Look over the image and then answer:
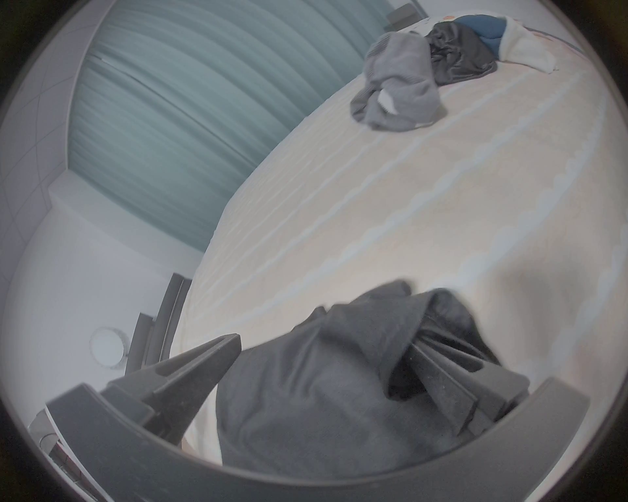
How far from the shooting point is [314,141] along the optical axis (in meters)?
0.442

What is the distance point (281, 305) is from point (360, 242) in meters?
0.123

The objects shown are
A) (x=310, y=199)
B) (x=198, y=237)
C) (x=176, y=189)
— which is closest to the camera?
(x=310, y=199)

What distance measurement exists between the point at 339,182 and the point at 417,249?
0.547 feet

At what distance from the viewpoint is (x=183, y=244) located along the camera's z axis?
6.702 ft

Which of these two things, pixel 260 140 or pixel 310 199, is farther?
pixel 260 140

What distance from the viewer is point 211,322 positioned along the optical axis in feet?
1.157

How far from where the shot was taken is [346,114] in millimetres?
385

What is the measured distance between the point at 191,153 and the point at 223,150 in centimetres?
32.6

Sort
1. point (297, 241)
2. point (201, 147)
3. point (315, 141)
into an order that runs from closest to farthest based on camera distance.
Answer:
point (297, 241) → point (315, 141) → point (201, 147)

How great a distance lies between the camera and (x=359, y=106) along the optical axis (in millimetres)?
278

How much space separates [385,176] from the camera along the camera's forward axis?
18.2cm

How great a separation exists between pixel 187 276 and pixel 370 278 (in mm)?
2536

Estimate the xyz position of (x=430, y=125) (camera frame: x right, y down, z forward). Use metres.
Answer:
(0.155, -0.166, 0.163)

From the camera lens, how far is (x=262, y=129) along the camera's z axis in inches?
44.05

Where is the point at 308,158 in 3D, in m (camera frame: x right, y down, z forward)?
(-0.014, -0.238, 0.399)

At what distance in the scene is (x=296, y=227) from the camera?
0.889 ft

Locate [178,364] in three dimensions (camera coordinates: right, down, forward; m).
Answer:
(-0.054, 0.045, 0.048)

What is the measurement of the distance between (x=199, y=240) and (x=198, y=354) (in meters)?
2.455

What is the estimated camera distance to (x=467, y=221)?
0.100 metres

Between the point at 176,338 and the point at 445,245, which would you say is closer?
the point at 445,245

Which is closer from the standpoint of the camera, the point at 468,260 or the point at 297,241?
the point at 468,260

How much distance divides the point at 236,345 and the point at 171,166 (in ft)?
6.352
